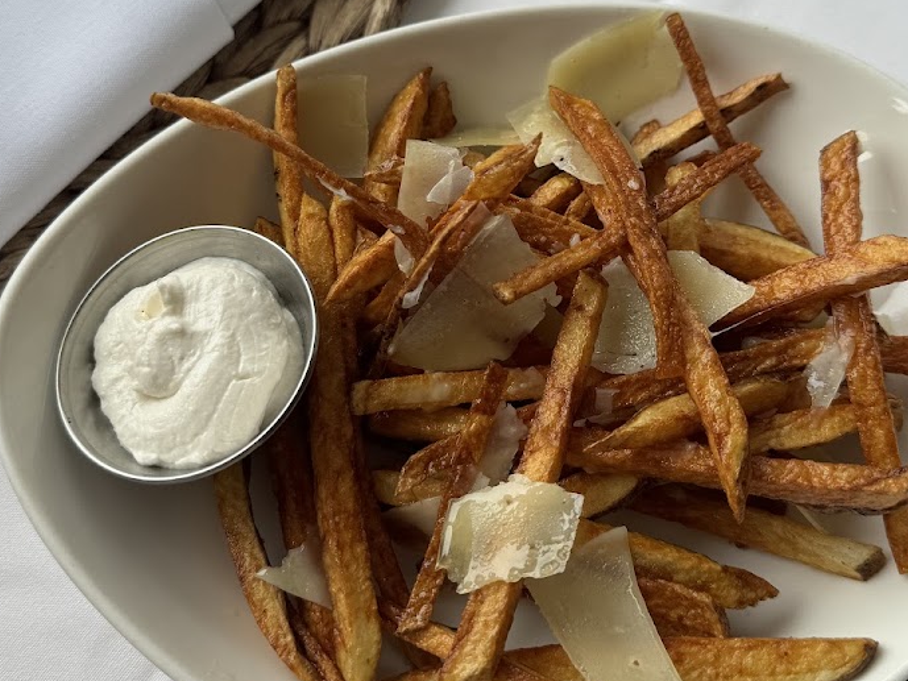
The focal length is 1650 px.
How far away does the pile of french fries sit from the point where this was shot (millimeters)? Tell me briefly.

Close to 413 millimetres.

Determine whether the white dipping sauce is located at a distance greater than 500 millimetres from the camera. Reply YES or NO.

NO

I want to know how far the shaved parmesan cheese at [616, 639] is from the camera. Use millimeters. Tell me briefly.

379 millimetres from the camera.

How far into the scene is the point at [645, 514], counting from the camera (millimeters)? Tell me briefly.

Approximately 420 millimetres.

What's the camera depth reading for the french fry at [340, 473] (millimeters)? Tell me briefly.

Maybe 394 millimetres.

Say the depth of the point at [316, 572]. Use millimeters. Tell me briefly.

It's about 398 millimetres away.

